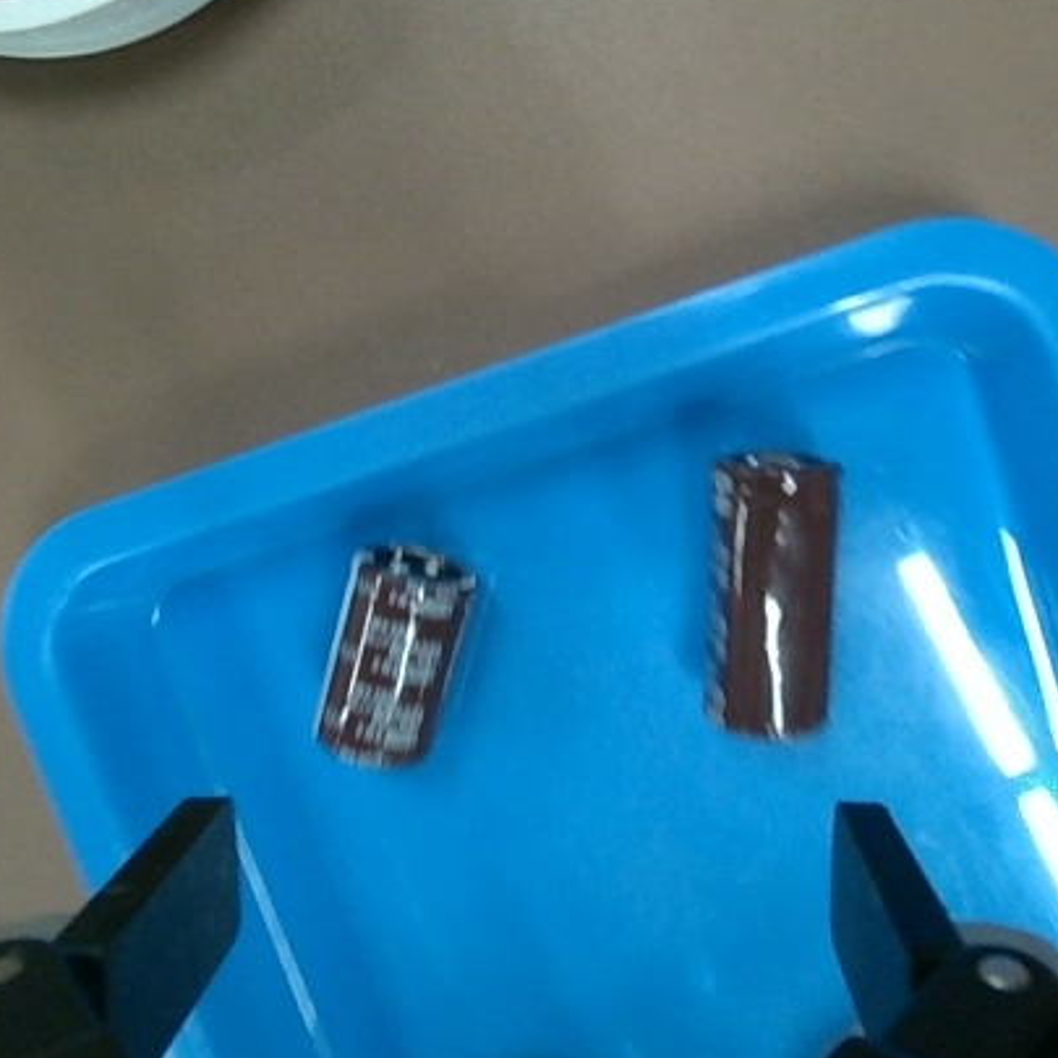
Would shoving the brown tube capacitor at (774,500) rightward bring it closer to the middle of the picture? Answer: No.
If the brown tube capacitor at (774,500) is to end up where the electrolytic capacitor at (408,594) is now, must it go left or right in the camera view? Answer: Left.
